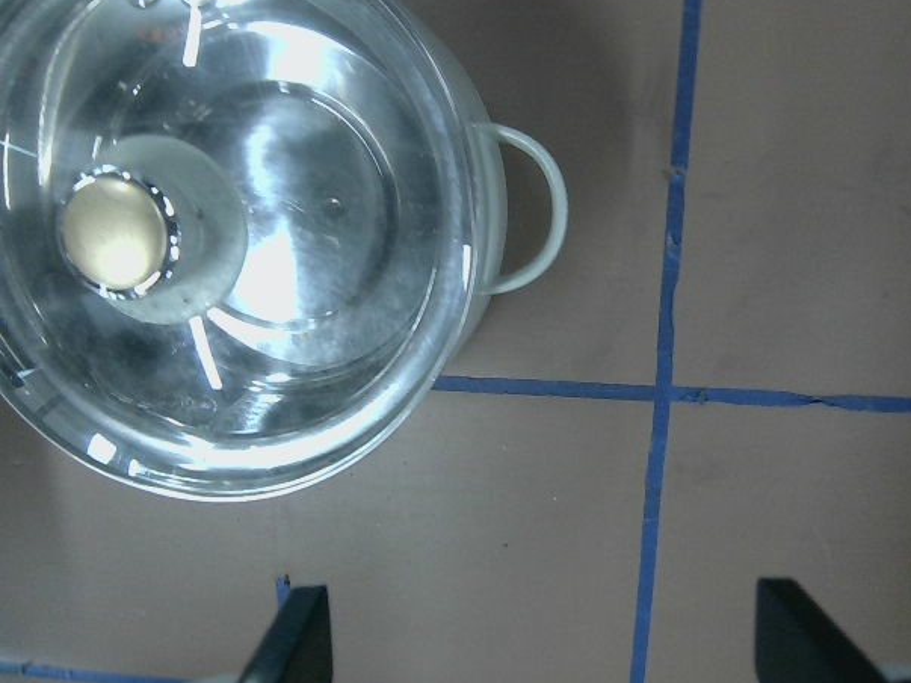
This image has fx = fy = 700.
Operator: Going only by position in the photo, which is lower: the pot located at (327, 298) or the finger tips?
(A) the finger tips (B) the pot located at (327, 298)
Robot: A
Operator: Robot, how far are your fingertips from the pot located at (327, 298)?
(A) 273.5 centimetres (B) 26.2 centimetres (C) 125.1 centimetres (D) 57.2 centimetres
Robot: B
